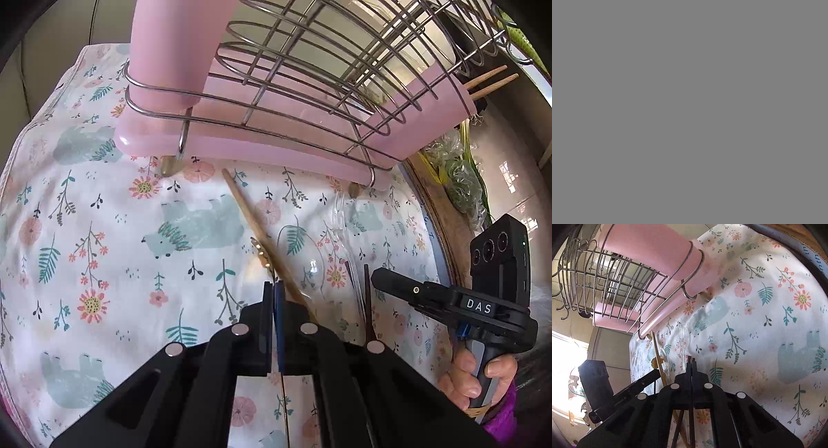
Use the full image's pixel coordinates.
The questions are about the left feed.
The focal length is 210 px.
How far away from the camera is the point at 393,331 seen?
0.173 m

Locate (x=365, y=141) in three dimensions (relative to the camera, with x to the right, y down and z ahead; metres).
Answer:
(0.088, -0.089, 0.178)

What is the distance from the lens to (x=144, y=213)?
11.6cm

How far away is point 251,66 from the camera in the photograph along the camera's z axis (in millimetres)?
130

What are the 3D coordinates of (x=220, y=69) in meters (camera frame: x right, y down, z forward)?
(-0.048, -0.147, 0.142)

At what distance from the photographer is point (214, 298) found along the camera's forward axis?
0.400 ft

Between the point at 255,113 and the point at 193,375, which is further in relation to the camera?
the point at 255,113

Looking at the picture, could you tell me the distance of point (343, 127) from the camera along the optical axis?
0.631ft

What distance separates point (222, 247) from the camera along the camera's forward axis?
0.435 ft

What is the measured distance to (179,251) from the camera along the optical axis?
120mm

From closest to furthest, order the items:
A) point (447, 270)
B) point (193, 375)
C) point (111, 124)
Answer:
point (193, 375) < point (111, 124) < point (447, 270)

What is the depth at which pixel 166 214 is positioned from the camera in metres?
0.123

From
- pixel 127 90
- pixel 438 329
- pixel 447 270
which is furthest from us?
pixel 447 270

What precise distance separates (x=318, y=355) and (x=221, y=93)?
17.7cm

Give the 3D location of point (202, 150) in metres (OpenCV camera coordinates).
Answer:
(-0.046, -0.054, 0.123)

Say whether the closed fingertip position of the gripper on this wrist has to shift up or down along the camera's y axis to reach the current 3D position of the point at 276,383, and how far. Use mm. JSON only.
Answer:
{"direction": "down", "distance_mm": 61}

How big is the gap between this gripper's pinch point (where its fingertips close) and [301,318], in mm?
43

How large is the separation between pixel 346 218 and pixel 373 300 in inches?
3.27

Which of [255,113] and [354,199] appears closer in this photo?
[255,113]

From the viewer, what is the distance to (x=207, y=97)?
100 mm

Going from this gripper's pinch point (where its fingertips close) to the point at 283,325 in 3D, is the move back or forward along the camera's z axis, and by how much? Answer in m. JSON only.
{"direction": "back", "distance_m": 0.045}

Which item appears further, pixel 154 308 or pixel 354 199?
pixel 354 199

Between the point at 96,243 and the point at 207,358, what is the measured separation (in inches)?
3.83

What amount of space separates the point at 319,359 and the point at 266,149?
13.2cm

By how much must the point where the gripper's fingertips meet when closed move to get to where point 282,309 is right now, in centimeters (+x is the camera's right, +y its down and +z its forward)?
(0.4, 0.0, -3.5)

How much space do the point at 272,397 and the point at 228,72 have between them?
0.253 meters

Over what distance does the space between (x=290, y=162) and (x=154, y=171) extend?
10.3 centimetres
